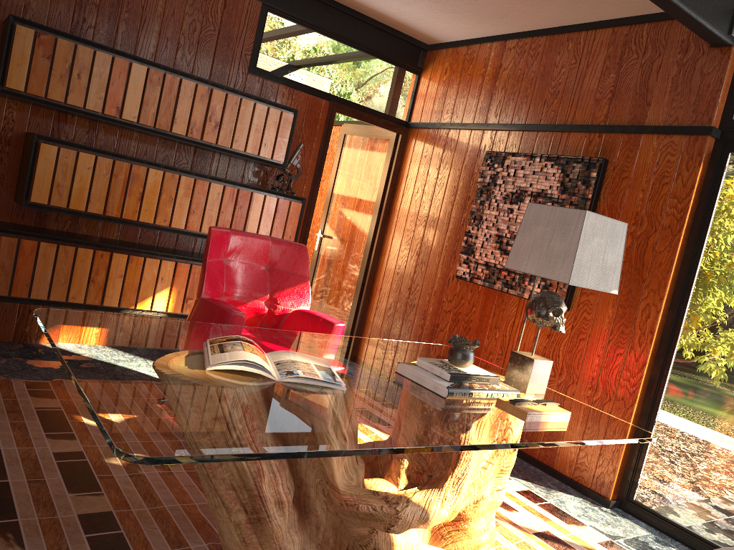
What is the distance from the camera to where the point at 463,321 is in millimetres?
4252

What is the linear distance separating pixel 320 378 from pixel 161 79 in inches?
94.2

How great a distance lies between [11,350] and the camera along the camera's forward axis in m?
3.55

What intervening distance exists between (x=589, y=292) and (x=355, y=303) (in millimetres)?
2102

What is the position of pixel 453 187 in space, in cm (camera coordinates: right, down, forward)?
(61, -62, 451)

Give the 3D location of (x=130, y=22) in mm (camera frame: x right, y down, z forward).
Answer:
(-1383, -1475, 3712)

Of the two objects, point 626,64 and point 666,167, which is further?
point 626,64

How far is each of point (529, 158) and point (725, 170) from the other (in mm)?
1116

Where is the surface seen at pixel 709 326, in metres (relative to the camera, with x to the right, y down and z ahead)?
(1.65, 0.25, 3.06)

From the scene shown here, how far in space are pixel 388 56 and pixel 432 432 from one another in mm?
3665

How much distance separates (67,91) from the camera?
132 inches

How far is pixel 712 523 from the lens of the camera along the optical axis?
293cm

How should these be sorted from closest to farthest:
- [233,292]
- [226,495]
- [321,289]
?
1. [226,495]
2. [233,292]
3. [321,289]

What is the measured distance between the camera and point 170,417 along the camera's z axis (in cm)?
140

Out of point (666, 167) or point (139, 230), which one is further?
point (139, 230)

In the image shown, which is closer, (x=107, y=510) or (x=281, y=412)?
(x=281, y=412)

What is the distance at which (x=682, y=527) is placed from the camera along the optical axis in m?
3.03

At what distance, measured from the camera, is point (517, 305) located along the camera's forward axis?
12.8 ft

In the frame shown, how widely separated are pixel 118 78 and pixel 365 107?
6.16ft

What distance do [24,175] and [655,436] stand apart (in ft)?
10.7

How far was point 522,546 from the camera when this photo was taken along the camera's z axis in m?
2.58

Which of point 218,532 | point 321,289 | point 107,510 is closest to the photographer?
point 218,532

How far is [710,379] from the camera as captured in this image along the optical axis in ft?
9.92
